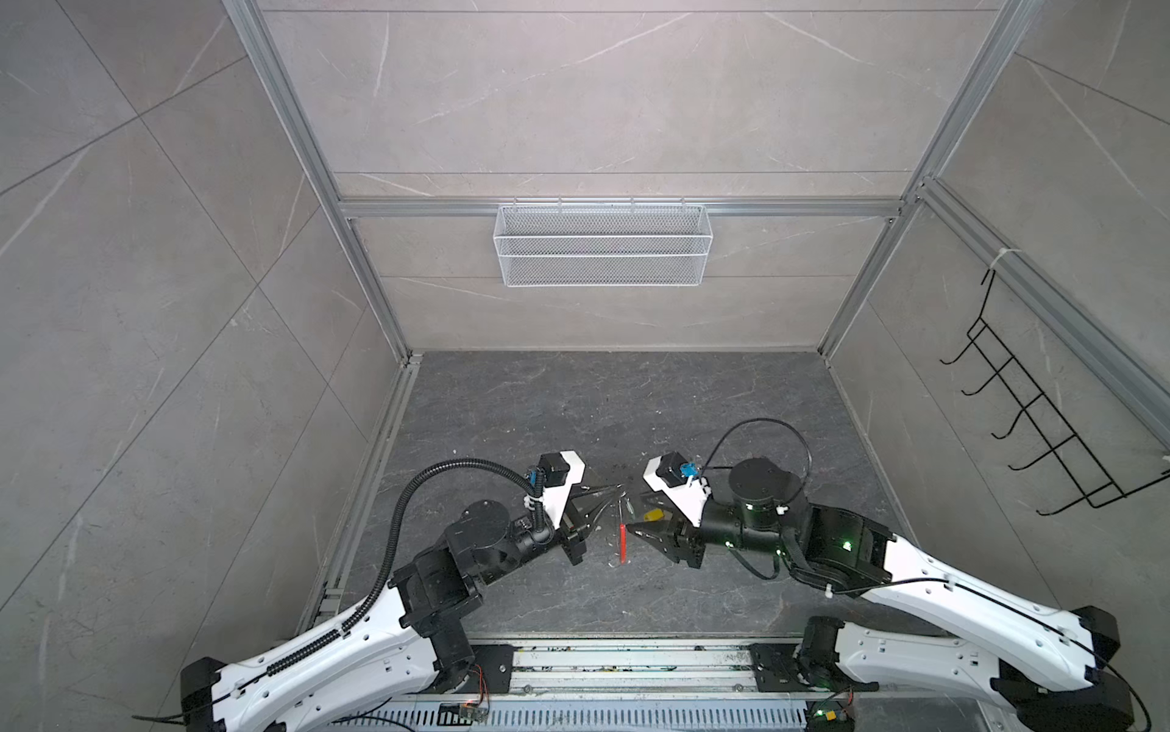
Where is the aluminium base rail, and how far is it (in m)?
(545, 670), 0.762 m
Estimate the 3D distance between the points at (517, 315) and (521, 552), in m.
0.751
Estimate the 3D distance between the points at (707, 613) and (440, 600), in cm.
52.6
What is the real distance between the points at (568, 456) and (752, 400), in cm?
73.4
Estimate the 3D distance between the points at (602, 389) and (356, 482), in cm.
62.8
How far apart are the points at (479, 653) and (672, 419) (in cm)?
63.3
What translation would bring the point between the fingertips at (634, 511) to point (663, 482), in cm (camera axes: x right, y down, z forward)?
2.8, -6.0, -9.4
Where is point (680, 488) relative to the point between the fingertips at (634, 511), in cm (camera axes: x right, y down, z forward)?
4.5, -5.6, -10.5
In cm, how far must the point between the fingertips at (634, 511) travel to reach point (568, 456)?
15.6
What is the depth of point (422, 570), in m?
0.511
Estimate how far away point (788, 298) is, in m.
1.138
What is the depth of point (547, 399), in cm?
112.7
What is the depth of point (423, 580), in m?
0.504
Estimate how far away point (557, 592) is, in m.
0.836
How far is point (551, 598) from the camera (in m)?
0.829
